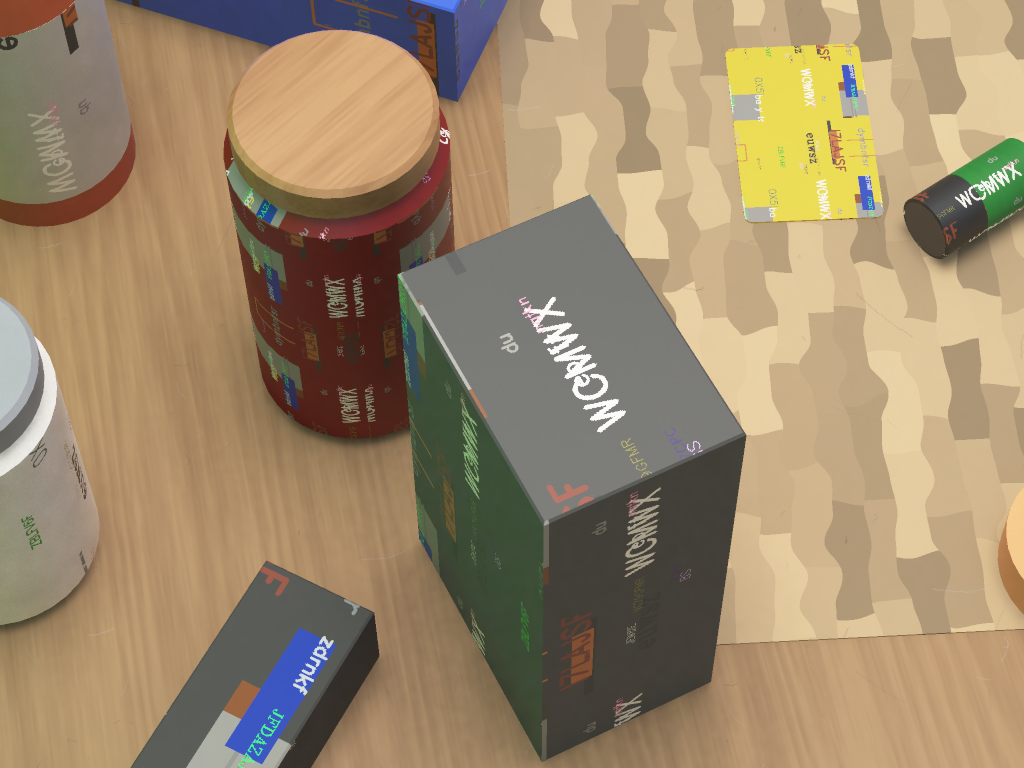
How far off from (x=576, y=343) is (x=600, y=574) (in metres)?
0.07

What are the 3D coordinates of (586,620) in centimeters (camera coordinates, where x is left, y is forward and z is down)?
(-2.3, 76.8, 7.3)

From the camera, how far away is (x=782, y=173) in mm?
973

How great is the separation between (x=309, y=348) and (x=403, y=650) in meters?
0.11

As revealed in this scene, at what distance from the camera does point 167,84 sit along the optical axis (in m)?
1.00

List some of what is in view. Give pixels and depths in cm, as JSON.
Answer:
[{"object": "card", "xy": [803, 134], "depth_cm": 98.3}, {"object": "jar", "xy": [336, 219], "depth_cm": 79.8}]

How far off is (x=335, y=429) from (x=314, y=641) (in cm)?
10.0

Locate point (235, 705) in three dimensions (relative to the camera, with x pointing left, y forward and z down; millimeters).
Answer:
(91, 819, 106)

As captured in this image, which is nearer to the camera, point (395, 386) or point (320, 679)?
point (320, 679)

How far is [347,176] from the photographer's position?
787mm

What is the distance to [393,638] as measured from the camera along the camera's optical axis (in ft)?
2.86

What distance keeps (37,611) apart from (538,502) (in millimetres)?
242

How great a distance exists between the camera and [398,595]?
0.88m

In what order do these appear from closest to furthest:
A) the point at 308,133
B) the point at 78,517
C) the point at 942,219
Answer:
the point at 308,133 → the point at 78,517 → the point at 942,219

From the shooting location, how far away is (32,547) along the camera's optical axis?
2.739 feet

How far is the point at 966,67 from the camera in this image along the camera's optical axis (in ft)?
3.29

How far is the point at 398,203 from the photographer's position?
0.80 metres

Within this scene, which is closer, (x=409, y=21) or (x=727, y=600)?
(x=727, y=600)
